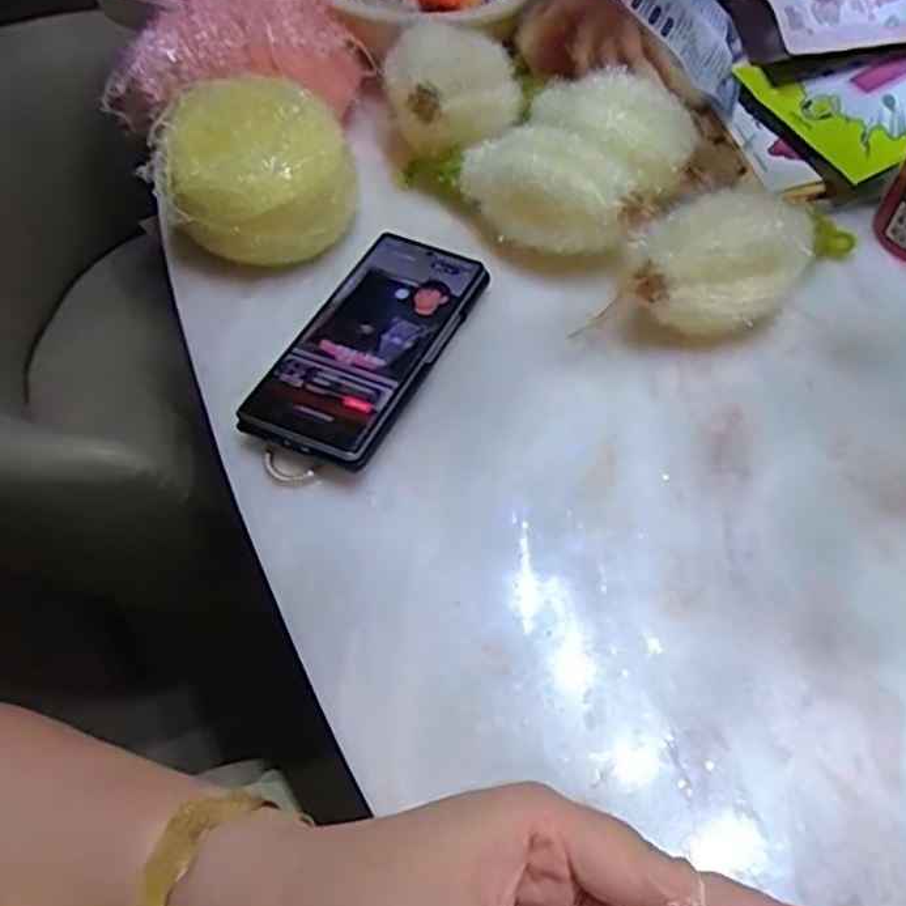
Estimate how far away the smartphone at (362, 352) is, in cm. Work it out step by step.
Edge pixels: (431, 246), (290, 451)
Real size across the view ≈ 14.3 cm
Size in pixels = sqrt((431 - 290)^2 + (451 - 246)^2) = 249 px
Focal length ≈ 770 px
Depth = focal length * real size / size in pixels = 770 * 14.3 / 249 = 44.2 cm
